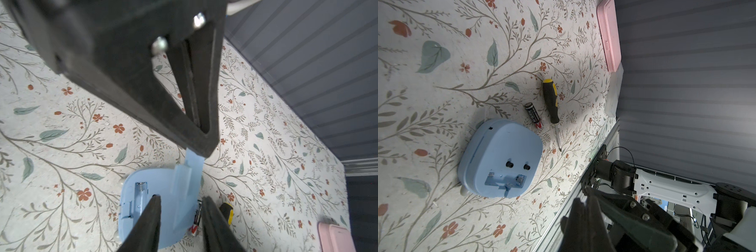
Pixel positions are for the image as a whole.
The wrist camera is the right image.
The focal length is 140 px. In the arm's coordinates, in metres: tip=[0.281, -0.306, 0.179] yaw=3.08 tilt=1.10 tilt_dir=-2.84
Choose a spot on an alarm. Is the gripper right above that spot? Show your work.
Alarm: pixel (502, 157)
Going straight down, the gripper lands at: (481, 165)
Offset right in the picture ≈ 0.022 m
Offset up in the picture ≈ 0.001 m
Picture right, in the arm's axes = (cos(yaw), sin(yaw)) = (cos(3.08), sin(3.08)) = (-0.998, 0.062)
Picture up, in the arm's axes = (-sin(yaw), cos(yaw)) = (-0.062, -0.998)
Move = offset right × picture right + offset up × picture up = 0.022 × (-0.998, 0.062) + 0.001 × (-0.062, -0.998) = (-0.022, 0.000) m
Goal = tip + move = (0.281, -0.306) + (-0.022, 0.000) = (0.259, -0.306) m
Length of the move = √((-0.022)² + 0.000²) = 0.022 m
Lined up (within 0.02 m)? 0.022 ≥ 0.02, so no
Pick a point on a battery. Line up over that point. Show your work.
Battery: pixel (533, 116)
Going straight down, the gripper lands at: (481, 165)
Offset right in the picture ≈ 0.096 m
Offset up in the picture ≈ 0.041 m
Picture right, in the arm's axes = (cos(yaw), sin(yaw)) = (cos(3.08), sin(3.08)) = (-0.998, 0.062)
Picture up, in the arm's axes = (-sin(yaw), cos(yaw)) = (-0.062, -0.998)
Move = offset right × picture right + offset up × picture up = 0.096 × (-0.998, 0.062) + 0.041 × (-0.062, -0.998) = (-0.098, -0.035) m
Goal = tip + move = (0.281, -0.306) + (-0.098, -0.035) = (0.183, -0.341) m
Length of the move = √((-0.098)² + (-0.035)²) = 0.104 m
Lined up before moving (within 0.02 m)? 0.104 ≥ 0.02, so no
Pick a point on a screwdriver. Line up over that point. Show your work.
Screwdriver: pixel (551, 103)
Going straight down, the gripper lands at: (481, 165)
Offset right in the picture ≈ 0.131 m
Offset up in the picture ≈ 0.058 m
Picture right, in the arm's axes = (cos(yaw), sin(yaw)) = (cos(3.08), sin(3.08)) = (-0.998, 0.062)
Picture up, in the arm's axes = (-sin(yaw), cos(yaw)) = (-0.062, -0.998)
Move = offset right × picture right + offset up × picture up = 0.131 × (-0.998, 0.062) + 0.058 × (-0.062, -0.998) = (-0.134, -0.050) m
Goal = tip + move = (0.281, -0.306) + (-0.134, -0.050) = (0.147, -0.356) m
Length of the move = √((-0.134)² + (-0.050)²) = 0.143 m
Lined up before moving (within 0.02 m)? 0.143 ≥ 0.02, so no
